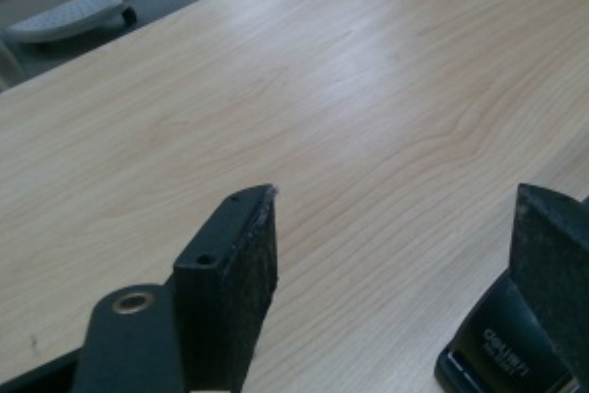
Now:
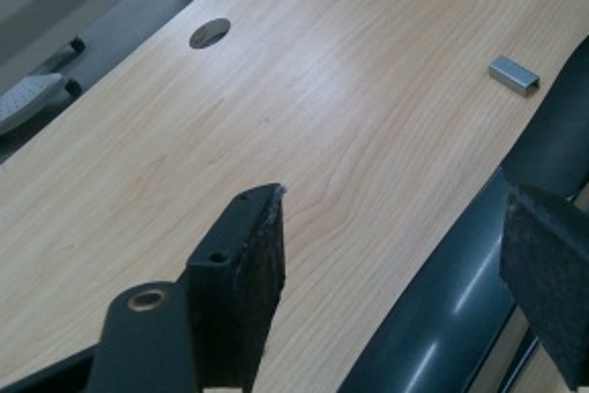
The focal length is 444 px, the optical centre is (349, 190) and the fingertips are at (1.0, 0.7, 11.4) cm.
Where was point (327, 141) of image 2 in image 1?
[458, 86]
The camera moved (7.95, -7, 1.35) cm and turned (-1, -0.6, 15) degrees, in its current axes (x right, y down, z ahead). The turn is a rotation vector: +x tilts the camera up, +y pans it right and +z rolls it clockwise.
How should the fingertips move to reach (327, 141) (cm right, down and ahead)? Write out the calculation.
Same point in image 1: (458, 86)
Lens distortion: small
Without the rotation = (458, 86) rotated by (1, 0.6, -15) degrees = (432, 52)
Parallax in x = 432 - 327 = 105 px
Pixels from centre = 432 - 349 = 83 px
Depth = (focal length × move right - pixels from centre × move ahead) / parallax = (444 × 7.95 - 83 × 1.35) / 105 = (3529.8 - 112.05) / 105 = 3417.75 / 105 = 32.5 cm
Right of the camera = (x - centre x) × depth / focal length = (327 - 349) × 32.5 / 444 = -1.6 cm
Down from the camera = (y - centre y) × depth / focal length = (141 - 190) × 32.5 / 444 = -3.6 cm
Offset = (right, down, depth) - fingertips = (-1.6, -3.6, 32.5) - (1.0, 0.7, 11.4) = (-2.6, -4.3, 21.1) cm
Would the fingertips close on that exact spot? no
